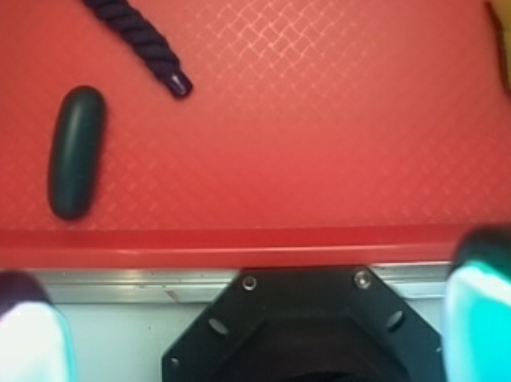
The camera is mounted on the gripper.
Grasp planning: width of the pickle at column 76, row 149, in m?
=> Just about 0.026 metres.
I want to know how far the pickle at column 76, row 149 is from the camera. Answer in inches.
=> Its depth is about 11.6 inches.
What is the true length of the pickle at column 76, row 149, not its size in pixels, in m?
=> About 0.076 metres, I think.
